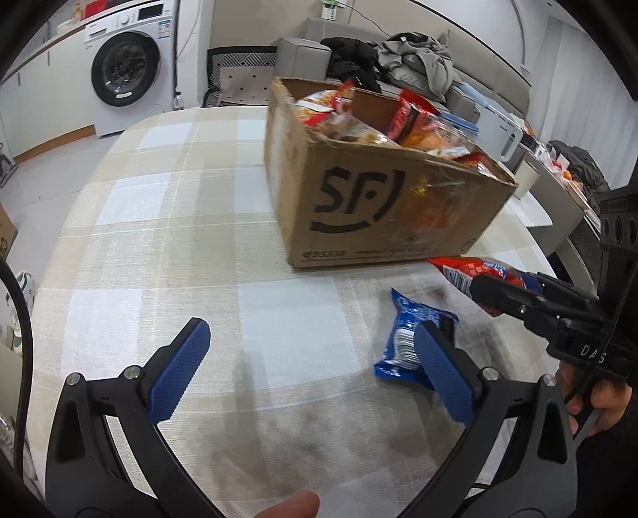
The camera sees the spot at pixel (224, 348) at a depth of 6.6 inches.
The estimated distance from the spot at pixel (435, 422) to the spot at pixel (224, 348) is 7.3 inches.
Relative to the camera, the spot at pixel (435, 422) sits at a depth of 5.9 inches.
The spot at pixel (375, 359) lies at roughly 7.2 inches from the camera.
